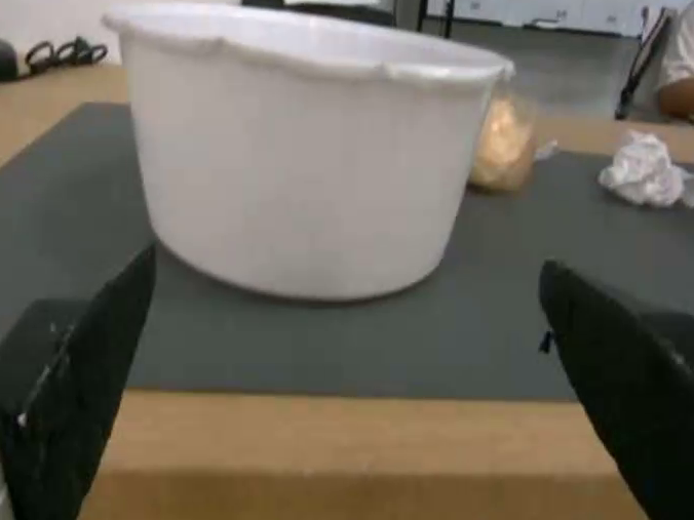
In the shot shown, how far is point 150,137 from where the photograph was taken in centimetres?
25.4

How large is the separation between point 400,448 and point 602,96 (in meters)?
3.563

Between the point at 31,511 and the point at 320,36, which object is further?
the point at 320,36

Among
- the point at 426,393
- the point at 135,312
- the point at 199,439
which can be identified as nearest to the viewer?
the point at 135,312

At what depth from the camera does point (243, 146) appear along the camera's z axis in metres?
0.229

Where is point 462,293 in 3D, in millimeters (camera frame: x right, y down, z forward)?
(70, 16, 312)

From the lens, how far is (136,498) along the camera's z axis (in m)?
0.182

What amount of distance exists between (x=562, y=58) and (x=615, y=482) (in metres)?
3.338

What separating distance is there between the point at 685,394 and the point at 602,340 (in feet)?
0.070

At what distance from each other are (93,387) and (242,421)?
11.4 centimetres

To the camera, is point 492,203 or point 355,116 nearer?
point 355,116

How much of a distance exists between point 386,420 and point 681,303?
0.802ft

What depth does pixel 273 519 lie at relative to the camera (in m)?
0.195

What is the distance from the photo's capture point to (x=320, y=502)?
0.640ft

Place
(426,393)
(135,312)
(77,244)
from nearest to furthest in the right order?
(135,312) → (426,393) → (77,244)

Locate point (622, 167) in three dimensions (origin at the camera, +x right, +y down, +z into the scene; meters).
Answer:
(0.250, -0.063, 0.474)

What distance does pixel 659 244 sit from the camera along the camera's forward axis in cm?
42.8

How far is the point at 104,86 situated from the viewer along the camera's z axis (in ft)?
2.031

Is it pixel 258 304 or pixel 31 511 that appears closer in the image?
pixel 31 511

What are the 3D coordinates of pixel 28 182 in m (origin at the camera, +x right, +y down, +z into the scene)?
(-0.228, -0.042, 0.338)

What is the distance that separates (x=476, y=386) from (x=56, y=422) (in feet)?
0.656

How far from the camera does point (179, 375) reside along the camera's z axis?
21.3 centimetres

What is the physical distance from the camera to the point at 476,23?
2.923 metres
